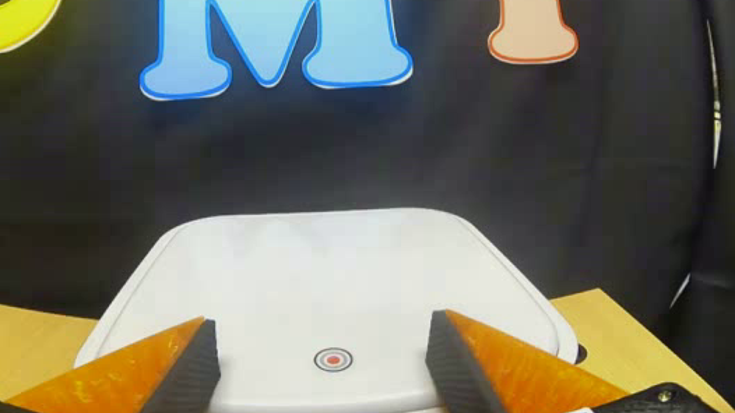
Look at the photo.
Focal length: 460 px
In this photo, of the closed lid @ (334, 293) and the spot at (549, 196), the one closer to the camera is the closed lid @ (334, 293).
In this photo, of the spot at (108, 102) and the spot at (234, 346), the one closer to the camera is the spot at (234, 346).
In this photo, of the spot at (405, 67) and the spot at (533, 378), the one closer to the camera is the spot at (533, 378).
